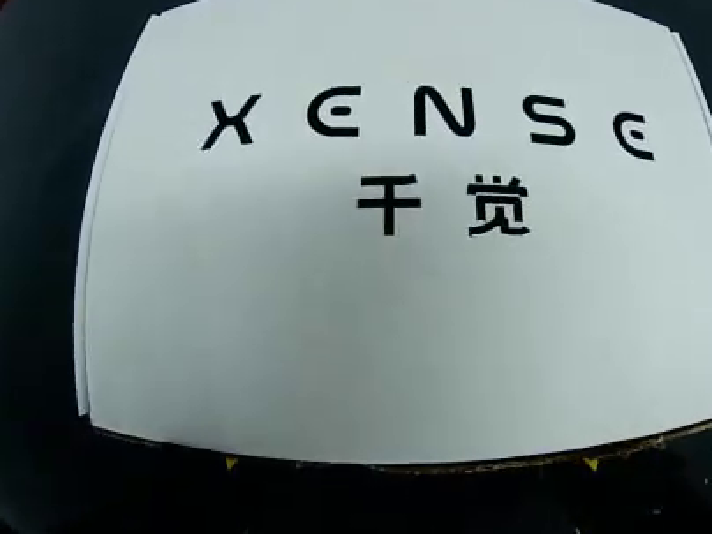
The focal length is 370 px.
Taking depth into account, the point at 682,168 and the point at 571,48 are 4.7 cm apart.
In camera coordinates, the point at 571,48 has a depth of 8.0 cm.
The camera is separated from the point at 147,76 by 9.1 cm.
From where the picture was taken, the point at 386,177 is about 7.6 cm away.
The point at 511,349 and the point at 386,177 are 4.3 cm apart.
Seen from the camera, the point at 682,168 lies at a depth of 7.1 cm.
